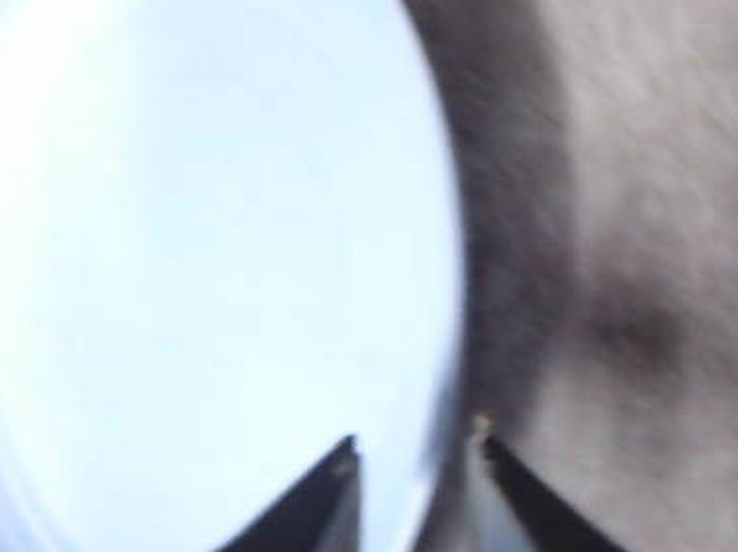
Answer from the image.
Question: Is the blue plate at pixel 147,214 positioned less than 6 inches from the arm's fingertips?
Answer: yes

